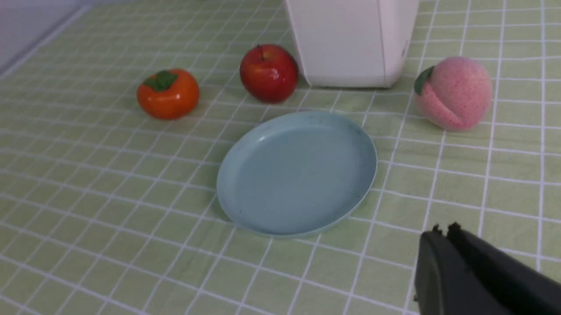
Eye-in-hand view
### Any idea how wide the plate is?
About 0.186 meters

